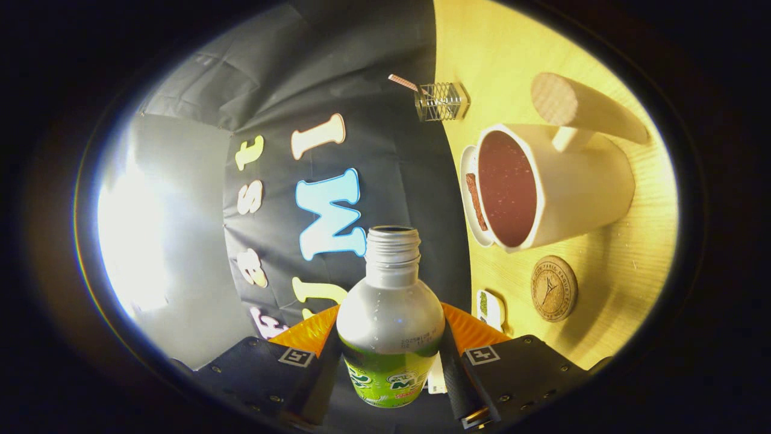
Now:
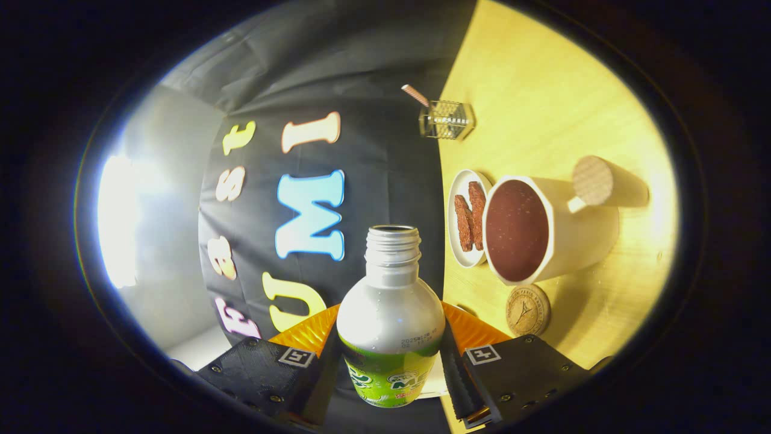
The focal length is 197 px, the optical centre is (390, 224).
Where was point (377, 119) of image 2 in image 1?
[378, 114]
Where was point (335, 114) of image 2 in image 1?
[337, 116]
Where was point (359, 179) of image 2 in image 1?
[372, 174]
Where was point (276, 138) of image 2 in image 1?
[285, 147]
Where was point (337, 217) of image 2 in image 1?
[356, 214]
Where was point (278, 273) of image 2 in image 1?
[307, 276]
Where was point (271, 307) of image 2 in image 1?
[303, 310]
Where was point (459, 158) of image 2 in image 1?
[463, 137]
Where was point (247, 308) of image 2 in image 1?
[281, 314]
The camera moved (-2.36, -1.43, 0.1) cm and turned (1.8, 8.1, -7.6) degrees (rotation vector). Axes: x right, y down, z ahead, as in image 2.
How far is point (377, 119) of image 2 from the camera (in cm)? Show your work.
In image 1: (378, 114)
Lens distortion: too large to triangulate
Estimated depth ≈ 68.3 cm
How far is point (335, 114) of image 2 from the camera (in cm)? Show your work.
In image 1: (337, 116)
Lens distortion: too large to triangulate
Estimated depth ≈ 69.7 cm
